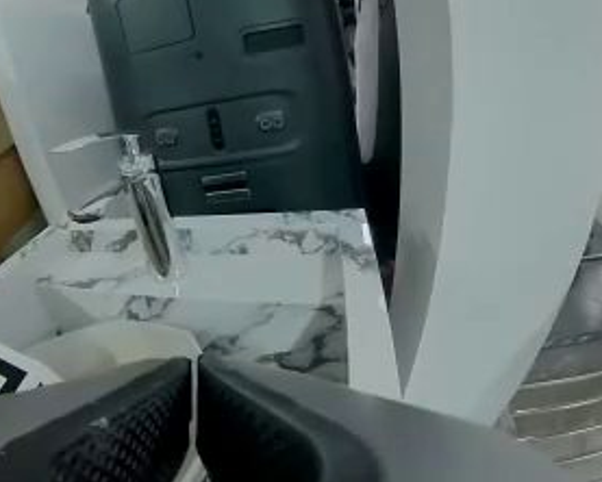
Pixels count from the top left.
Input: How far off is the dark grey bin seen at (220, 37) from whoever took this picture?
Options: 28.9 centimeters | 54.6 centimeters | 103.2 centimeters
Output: 54.6 centimeters
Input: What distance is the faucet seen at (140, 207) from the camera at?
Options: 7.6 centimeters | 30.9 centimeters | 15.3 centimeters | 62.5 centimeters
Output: 30.9 centimeters
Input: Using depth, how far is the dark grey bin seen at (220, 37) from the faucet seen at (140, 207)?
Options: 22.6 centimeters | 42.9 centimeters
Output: 42.9 centimeters
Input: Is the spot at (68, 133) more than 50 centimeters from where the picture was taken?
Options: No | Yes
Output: Yes
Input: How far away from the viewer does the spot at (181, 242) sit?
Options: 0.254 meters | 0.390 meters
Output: 0.390 meters
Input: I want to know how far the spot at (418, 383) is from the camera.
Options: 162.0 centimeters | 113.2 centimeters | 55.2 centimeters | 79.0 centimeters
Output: 55.2 centimeters
